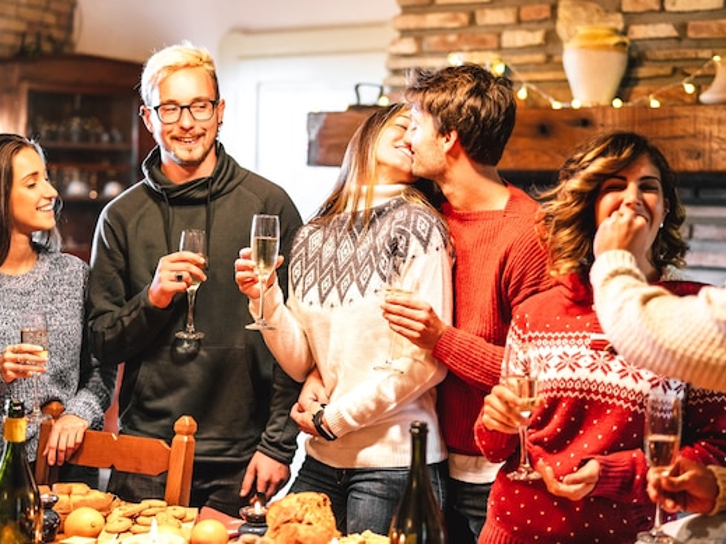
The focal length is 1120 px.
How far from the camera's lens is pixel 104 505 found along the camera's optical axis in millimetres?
2254

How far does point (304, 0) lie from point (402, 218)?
4150mm

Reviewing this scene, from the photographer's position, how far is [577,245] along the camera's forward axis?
83.2 inches

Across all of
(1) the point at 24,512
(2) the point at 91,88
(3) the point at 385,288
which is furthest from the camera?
(2) the point at 91,88

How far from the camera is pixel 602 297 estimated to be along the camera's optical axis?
1608mm

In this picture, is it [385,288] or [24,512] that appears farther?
[385,288]

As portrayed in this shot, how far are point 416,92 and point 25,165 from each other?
1056 millimetres

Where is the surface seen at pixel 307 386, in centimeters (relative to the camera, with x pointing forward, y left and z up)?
(263, 13, -27)

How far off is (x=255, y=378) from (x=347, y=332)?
440mm

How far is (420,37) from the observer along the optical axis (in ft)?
16.7

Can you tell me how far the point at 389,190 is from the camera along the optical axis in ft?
8.44

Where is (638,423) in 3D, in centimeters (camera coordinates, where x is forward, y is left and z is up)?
(199, -49, -27)

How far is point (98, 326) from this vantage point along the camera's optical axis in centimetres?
282

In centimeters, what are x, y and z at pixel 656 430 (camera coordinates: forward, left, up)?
(169, -45, -24)

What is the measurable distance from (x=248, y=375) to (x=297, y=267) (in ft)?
1.17

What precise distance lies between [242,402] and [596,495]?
42.8 inches

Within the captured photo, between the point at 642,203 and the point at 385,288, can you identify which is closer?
the point at 642,203

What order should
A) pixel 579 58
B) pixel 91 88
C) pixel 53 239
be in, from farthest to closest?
pixel 91 88 > pixel 579 58 > pixel 53 239

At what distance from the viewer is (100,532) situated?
7.05 ft

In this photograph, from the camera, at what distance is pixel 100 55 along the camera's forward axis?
725 centimetres

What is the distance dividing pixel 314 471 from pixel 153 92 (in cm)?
105

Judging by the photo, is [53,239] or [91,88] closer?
[53,239]

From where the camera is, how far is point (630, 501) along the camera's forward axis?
1993 millimetres
